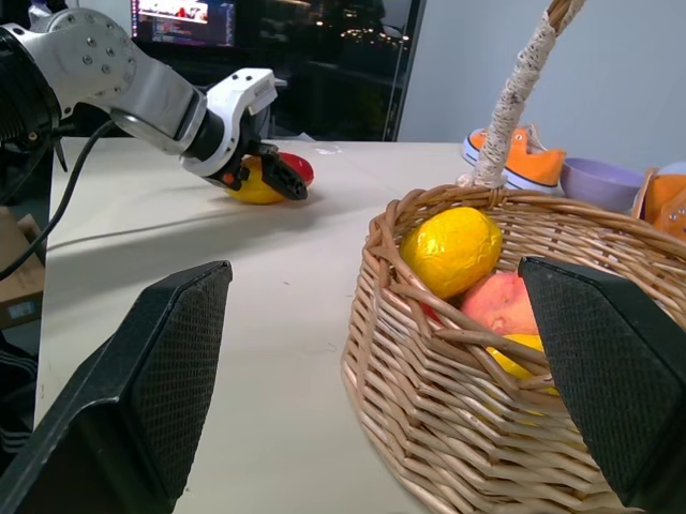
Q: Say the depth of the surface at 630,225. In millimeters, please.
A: ~263 mm
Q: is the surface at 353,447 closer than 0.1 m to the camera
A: No
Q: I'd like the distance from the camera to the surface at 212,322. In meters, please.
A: ~0.085 m
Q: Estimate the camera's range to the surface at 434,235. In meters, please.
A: ~0.252 m
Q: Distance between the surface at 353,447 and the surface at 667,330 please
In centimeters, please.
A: ~17.6 cm
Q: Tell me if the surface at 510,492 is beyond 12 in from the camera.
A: No
